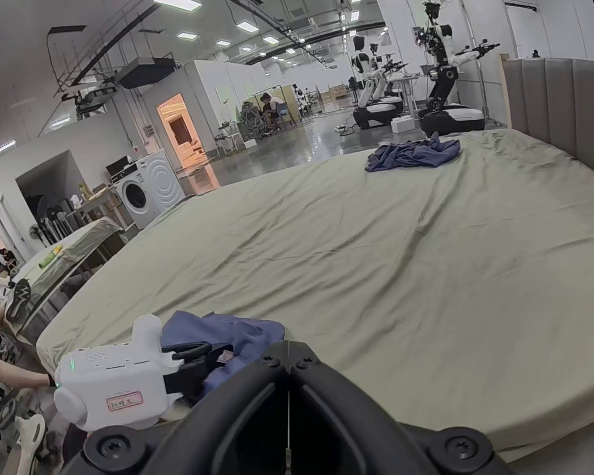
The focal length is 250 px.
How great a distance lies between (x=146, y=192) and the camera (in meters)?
2.636

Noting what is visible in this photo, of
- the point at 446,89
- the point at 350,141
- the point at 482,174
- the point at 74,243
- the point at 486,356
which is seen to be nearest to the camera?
the point at 486,356

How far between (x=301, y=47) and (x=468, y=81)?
5.450 m

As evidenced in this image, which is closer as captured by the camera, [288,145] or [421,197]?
[421,197]

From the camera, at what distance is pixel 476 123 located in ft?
6.356

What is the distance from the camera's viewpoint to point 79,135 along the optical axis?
4.808m

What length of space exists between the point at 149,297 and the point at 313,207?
0.520 m

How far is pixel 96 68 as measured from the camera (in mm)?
4552

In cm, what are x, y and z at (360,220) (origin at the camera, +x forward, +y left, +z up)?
(58.2, -14.9, 4.0)

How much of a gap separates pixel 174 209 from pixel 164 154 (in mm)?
2137

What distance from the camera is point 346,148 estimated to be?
3.172 m

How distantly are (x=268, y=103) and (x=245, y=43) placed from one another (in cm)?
238.6

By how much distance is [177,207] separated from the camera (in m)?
1.292

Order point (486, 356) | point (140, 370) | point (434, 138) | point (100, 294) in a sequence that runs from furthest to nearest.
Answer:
point (434, 138)
point (100, 294)
point (486, 356)
point (140, 370)

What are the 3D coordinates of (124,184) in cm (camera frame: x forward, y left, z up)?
(260.6, 213.4, 66.9)

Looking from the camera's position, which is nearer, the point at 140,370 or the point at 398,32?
the point at 140,370

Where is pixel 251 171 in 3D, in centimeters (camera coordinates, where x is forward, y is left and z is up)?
(376.0, 70.5, 101.9)

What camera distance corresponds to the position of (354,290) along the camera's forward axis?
398 millimetres

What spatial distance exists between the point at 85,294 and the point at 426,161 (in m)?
1.338

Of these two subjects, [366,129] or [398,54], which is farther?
[398,54]

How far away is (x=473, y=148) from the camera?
765mm

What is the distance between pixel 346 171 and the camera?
916mm

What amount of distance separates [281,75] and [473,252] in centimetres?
807.4
